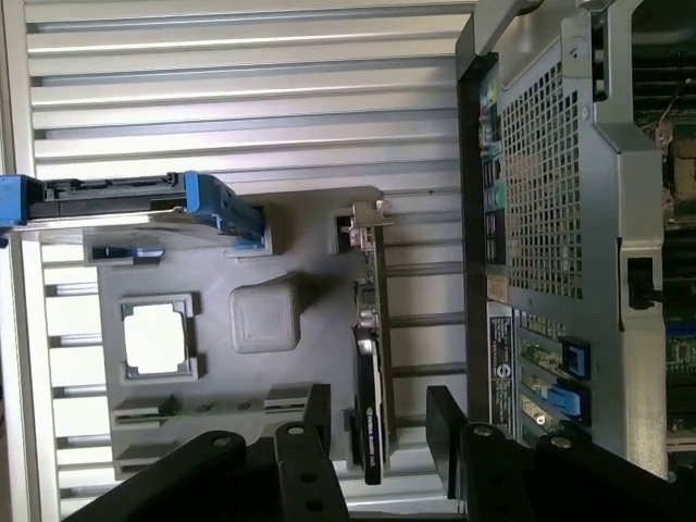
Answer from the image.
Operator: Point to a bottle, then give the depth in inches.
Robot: This image doesn't seem to have a bottle in it.
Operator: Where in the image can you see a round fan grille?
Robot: The camera can't see the round fan grille from here.
Operator: Let me know the depth of the surface at (636, 256). Tell me briefly.
Robot: Approximately 6.3 inches.
Operator: Okay, the surface at (424, 123) versus the surface at (138, 181): which one's closer to the camera? Answer in a sentence.
Robot: The surface at (138, 181) is nearer the lens.
